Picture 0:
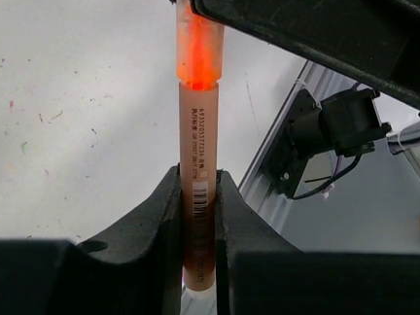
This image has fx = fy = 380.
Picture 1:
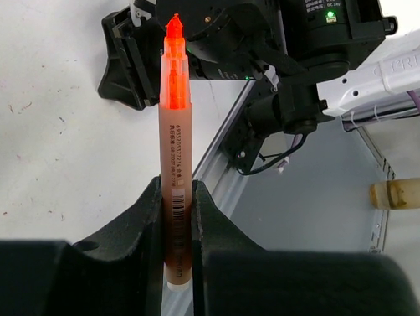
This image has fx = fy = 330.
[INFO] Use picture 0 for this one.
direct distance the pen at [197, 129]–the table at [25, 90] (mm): 300
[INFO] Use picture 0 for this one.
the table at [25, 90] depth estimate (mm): 349
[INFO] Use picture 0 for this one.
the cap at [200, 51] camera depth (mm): 92
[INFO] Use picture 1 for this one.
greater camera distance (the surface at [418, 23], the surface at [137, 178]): surface at [137, 178]
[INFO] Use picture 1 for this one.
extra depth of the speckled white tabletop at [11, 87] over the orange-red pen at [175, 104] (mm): 232
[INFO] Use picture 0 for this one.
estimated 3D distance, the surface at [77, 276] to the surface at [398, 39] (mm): 105
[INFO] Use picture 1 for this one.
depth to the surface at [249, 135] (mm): 554
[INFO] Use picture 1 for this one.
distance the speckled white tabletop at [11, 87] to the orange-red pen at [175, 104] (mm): 312
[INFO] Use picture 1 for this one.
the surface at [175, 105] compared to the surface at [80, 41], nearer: surface at [175, 105]
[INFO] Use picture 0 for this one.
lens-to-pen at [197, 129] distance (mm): 105
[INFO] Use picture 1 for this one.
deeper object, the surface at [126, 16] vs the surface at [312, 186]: surface at [312, 186]
